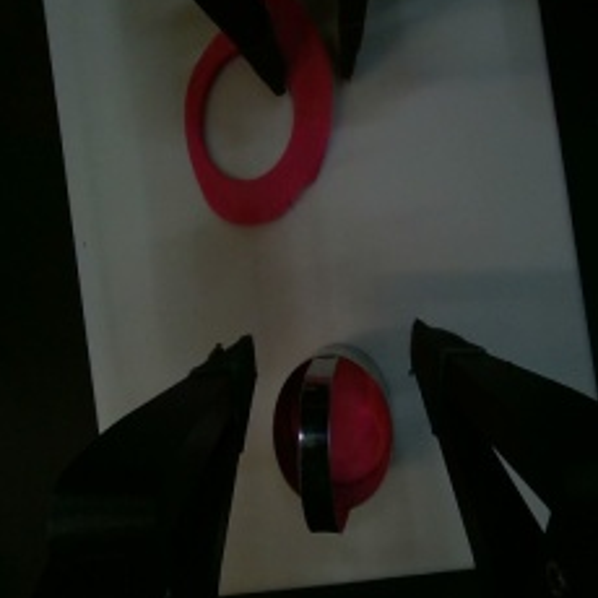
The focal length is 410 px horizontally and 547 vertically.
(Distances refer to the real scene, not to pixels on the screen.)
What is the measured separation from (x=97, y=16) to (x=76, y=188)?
7.1 cm

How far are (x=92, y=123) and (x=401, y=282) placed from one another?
17.8cm

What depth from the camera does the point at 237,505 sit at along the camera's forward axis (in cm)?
20.7

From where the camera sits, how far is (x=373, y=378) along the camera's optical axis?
0.569ft

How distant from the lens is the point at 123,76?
0.22 meters

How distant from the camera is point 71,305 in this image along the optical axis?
0.750 feet

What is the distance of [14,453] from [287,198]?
19.5 centimetres

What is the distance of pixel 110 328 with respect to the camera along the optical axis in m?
0.22

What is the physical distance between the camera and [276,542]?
0.20 metres

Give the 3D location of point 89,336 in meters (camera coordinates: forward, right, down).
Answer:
(0.226, -0.115, 0.016)

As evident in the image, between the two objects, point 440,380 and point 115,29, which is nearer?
point 440,380

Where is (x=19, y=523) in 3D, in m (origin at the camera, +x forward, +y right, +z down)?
(0.238, -0.163, 0.098)

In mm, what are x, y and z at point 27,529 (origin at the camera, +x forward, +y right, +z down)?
(237, -158, 100)

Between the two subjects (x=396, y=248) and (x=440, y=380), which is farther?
(x=396, y=248)

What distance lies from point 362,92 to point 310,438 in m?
0.12

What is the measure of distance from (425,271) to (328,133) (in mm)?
66

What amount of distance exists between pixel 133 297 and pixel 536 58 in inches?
8.37

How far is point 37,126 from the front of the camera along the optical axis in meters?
0.23

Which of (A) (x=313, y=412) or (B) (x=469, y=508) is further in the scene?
(A) (x=313, y=412)

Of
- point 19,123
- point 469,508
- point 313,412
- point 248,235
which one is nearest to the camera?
point 469,508

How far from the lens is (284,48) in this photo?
0.20 metres

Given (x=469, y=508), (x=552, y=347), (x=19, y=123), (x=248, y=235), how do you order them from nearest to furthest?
(x=469, y=508) < (x=552, y=347) < (x=248, y=235) < (x=19, y=123)

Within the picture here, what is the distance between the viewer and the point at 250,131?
0.669 feet
